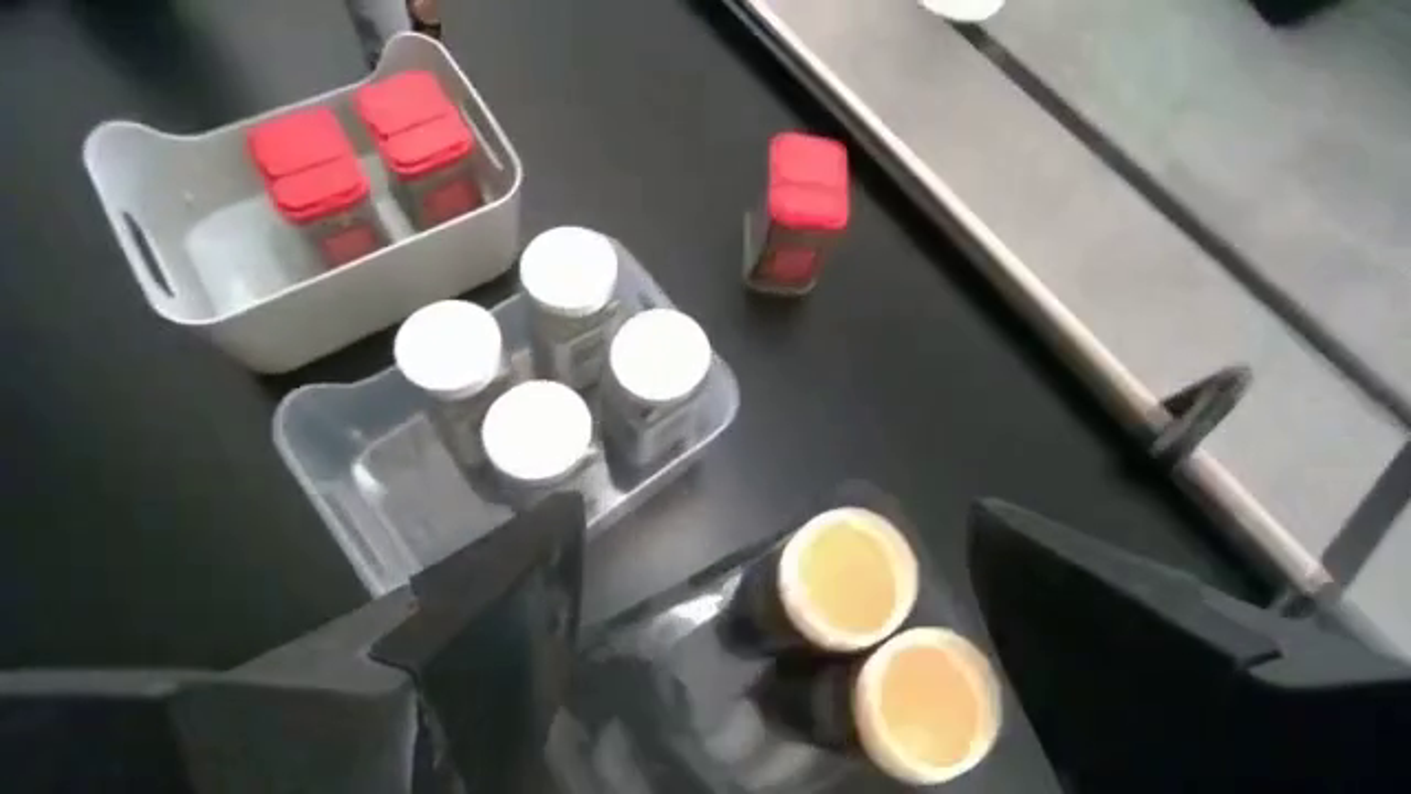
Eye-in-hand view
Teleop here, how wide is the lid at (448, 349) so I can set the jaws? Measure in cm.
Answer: 5 cm
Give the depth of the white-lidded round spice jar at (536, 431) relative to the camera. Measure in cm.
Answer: 33 cm
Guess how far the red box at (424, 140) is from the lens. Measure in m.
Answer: 0.40 m
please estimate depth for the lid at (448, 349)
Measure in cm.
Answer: 33 cm
